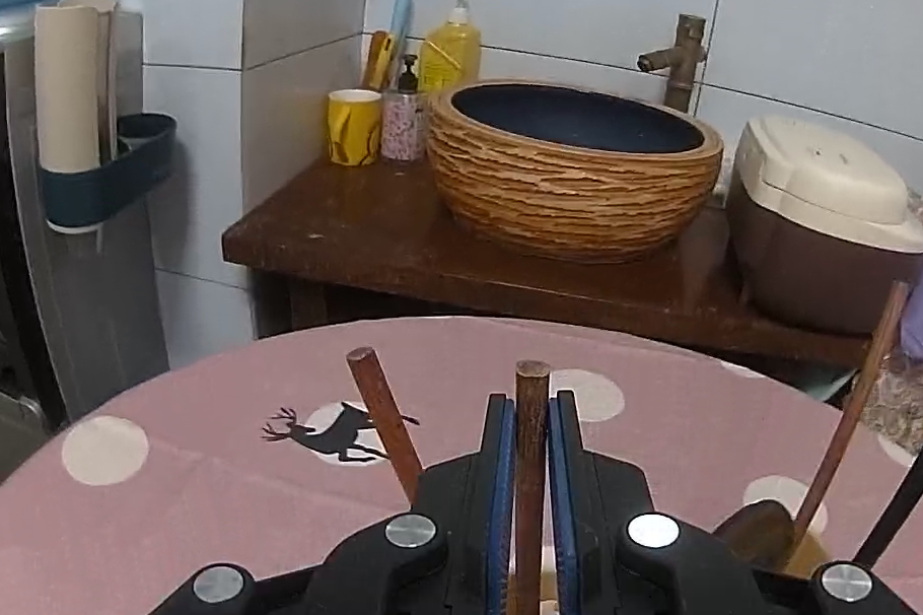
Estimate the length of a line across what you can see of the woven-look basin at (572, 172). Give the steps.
Actual size: about 33.9 cm
Edge pixels: (426, 152), (709, 196)
Apparent size = sqrt((709 - 426)^2 + (196 - 152)^2) = 286 px
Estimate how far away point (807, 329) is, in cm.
64.6
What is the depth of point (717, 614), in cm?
6.2
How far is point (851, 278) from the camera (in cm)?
59.2
